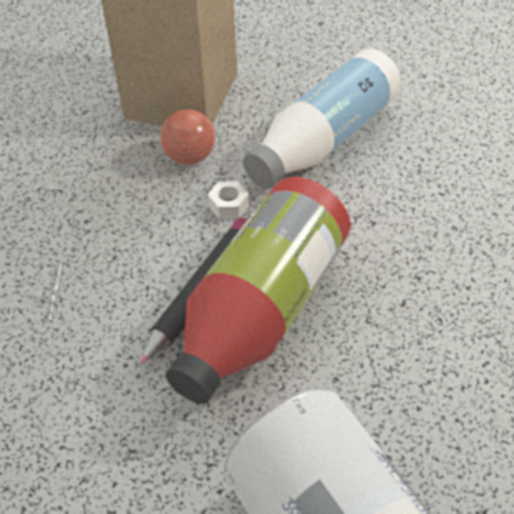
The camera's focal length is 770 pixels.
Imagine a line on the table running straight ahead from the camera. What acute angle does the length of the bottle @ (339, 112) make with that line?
~42 degrees
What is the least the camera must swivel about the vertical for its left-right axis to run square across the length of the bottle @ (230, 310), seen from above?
~31 degrees
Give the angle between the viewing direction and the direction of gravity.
~41 degrees
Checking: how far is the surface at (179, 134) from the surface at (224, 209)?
~2.7 inches
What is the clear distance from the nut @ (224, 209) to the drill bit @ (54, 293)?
~4.5 inches
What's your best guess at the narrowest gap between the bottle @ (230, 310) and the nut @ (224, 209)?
~1.1 inches
